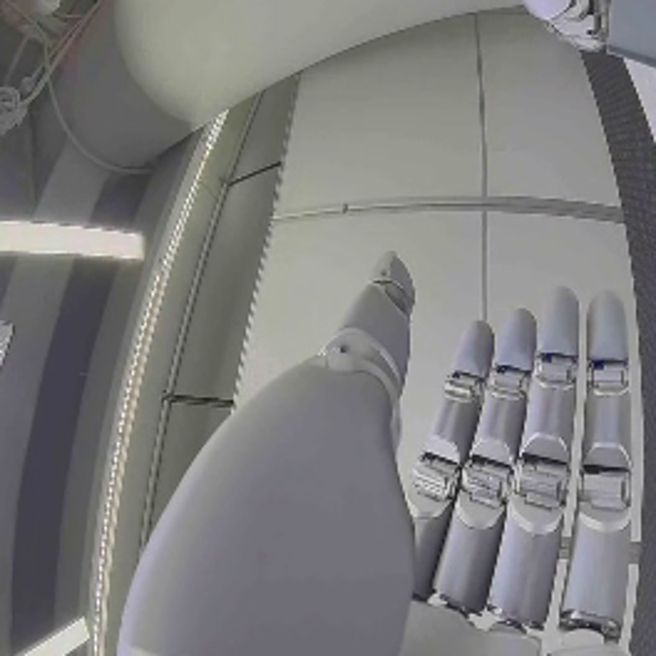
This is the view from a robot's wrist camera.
[request] I need the actual distance from the surface at (259,120) to the surface at (513,43), not the on-screen one.
A) 3.50 meters
B) 0.90 meters
C) 1.78 meters
[reply] C
[request] Looking at this photo, is the surface at (259,120) or the surface at (301,78) farther from where the picture was taken?
A) the surface at (301,78)
B) the surface at (259,120)
[reply] B
[request] Farther one, the surface at (197,125) or the surface at (644,557)?
A) the surface at (644,557)
B) the surface at (197,125)
[reply] B
[request] Roughly how far is the surface at (217,227) from the surface at (197,125) in the actual scene?
A) 0.18 meters
B) 0.31 meters
C) 0.54 meters
D) 0.10 meters
[reply] C
[request] I want to know how far the surface at (182,361) is from the camera.
A) 0.50 meters
B) 0.99 meters
C) 3.89 meters
D) 1.97 meters
[reply] D
[request] Give the depth of the surface at (513,43) relative to the camera.
A) 1.08 meters
B) 0.53 meters
[reply] A
